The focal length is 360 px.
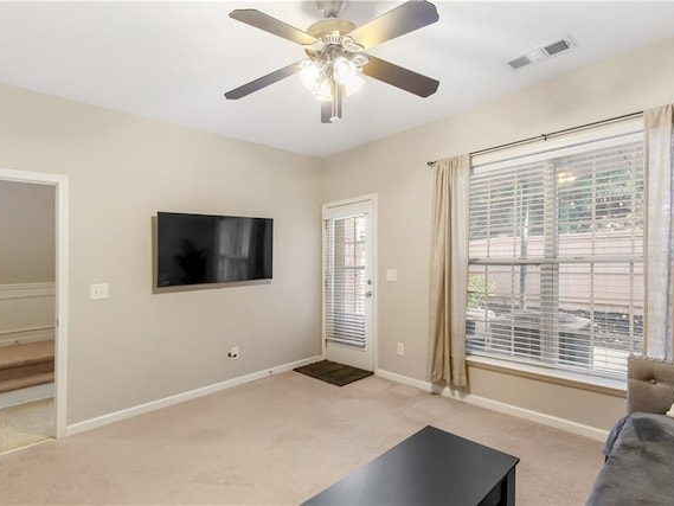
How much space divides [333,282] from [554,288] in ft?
8.31

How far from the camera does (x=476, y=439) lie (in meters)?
2.72

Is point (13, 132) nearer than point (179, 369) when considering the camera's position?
Yes

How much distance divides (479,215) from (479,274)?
0.55 m

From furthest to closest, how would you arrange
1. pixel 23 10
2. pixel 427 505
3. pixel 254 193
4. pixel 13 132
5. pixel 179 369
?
pixel 254 193 > pixel 179 369 > pixel 13 132 > pixel 23 10 > pixel 427 505

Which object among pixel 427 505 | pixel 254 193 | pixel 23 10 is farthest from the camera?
pixel 254 193

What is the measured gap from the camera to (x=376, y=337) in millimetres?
4197

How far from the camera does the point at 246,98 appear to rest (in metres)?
3.00

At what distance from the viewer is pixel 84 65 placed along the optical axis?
95.7 inches

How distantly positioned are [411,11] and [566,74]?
1932mm

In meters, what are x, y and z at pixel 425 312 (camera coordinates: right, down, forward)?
(0.90, 0.60, 3.69)

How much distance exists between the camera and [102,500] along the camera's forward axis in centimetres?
202

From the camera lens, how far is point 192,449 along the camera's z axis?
2562 mm

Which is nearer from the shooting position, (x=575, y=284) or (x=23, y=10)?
(x=23, y=10)

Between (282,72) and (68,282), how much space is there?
2365 mm

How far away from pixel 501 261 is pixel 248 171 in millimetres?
2777

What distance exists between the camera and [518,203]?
313 centimetres

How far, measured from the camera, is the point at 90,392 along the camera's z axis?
9.66 ft

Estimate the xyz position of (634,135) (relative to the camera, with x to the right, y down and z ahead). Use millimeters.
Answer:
(2046, -808, 2533)

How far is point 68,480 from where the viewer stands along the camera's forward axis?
2210 mm

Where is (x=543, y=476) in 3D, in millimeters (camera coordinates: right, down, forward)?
(1253, 1363, 2229)

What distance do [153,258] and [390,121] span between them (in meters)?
2.63
